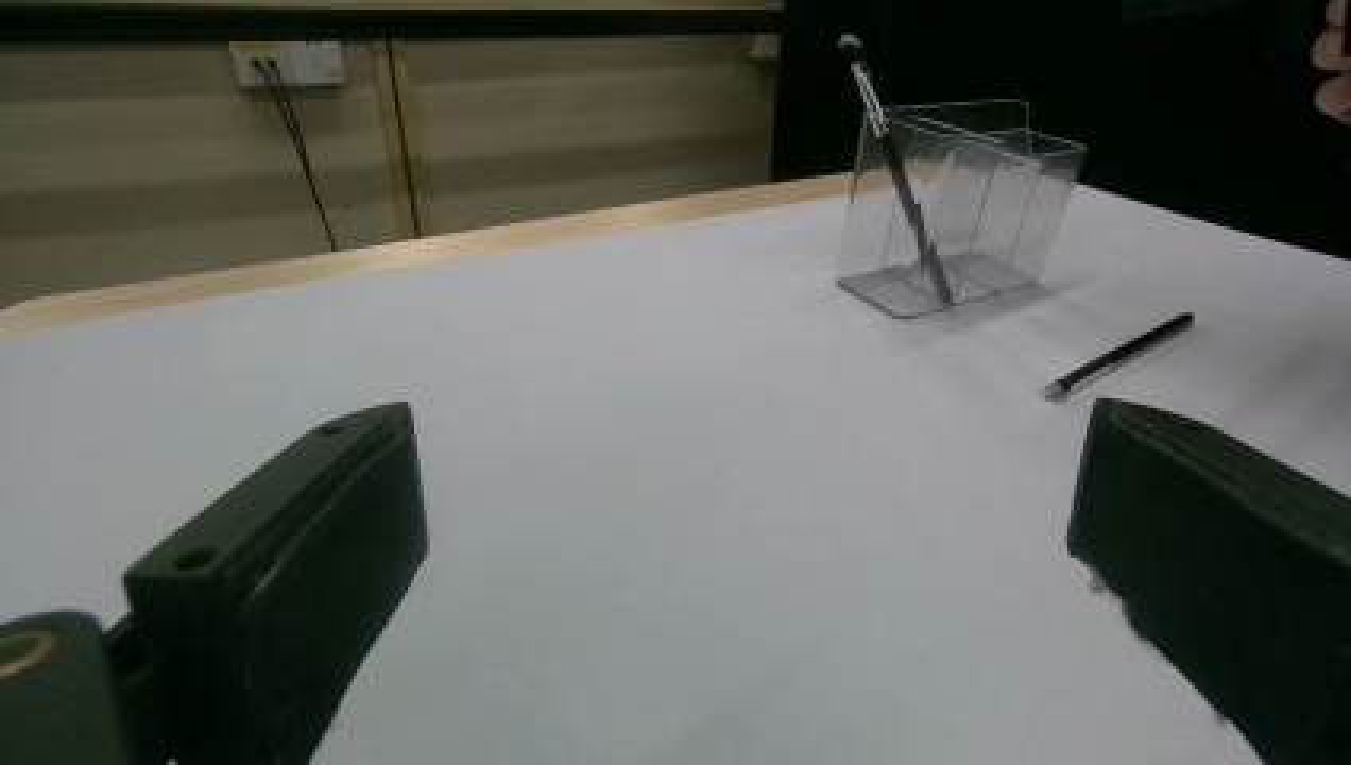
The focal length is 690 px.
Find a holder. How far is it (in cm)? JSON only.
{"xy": [941, 253], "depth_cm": 37.1}
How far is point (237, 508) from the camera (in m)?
0.07
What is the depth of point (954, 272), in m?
0.39
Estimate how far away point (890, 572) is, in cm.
22.8
